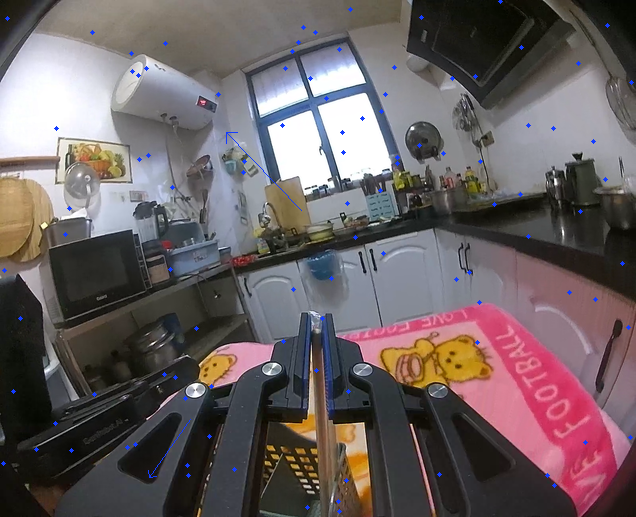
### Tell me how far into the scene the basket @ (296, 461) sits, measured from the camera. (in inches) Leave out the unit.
6.5

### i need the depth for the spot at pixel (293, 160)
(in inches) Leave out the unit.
79.0

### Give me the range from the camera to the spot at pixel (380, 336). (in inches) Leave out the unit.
21.4

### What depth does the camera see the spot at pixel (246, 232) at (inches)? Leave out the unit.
77.2

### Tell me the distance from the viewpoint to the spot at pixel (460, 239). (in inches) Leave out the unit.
33.7

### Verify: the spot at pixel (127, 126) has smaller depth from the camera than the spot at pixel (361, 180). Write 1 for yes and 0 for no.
1

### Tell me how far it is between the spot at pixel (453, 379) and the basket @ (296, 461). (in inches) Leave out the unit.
11.2

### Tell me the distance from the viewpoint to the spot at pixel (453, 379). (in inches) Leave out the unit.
12.5

